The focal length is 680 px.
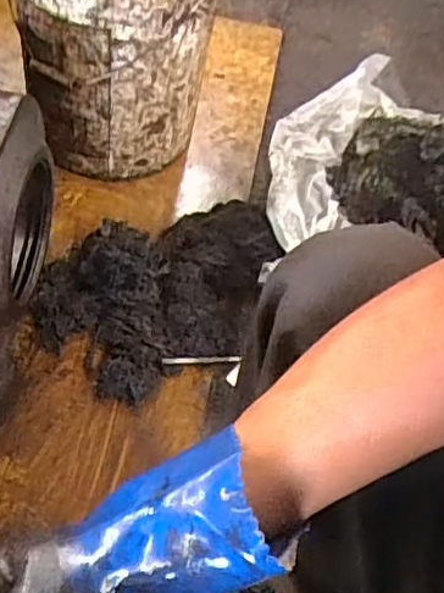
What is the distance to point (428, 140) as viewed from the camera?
1089 millimetres

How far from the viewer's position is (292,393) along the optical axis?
0.37 m

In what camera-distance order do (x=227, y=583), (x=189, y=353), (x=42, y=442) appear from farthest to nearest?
1. (x=189, y=353)
2. (x=42, y=442)
3. (x=227, y=583)

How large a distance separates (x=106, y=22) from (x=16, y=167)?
0.29 meters

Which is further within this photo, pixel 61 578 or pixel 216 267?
pixel 216 267

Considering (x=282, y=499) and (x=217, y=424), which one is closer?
(x=282, y=499)

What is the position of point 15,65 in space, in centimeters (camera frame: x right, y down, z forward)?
(-36.9, -40.2, 125.4)

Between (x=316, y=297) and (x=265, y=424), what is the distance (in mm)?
99

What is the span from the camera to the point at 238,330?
964 millimetres

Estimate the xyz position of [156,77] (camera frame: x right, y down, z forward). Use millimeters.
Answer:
(-95, -297, 1003)

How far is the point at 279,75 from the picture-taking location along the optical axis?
1436mm

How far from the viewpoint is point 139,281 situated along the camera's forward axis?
0.94 m

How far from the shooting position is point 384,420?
1.163 ft

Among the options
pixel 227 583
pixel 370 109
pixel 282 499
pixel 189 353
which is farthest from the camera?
pixel 370 109

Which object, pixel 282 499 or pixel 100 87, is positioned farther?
pixel 100 87

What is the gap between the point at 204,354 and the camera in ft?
3.08

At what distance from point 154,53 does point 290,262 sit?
61.2 centimetres

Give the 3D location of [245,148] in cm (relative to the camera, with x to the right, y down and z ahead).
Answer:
(3.5, -24.7, 124.6)

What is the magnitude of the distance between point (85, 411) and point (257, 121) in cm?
66.3

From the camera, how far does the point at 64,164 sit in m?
1.11

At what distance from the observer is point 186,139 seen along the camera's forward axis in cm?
119.2

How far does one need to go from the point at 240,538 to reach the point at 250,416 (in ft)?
0.27

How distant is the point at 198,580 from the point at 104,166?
87.7 cm
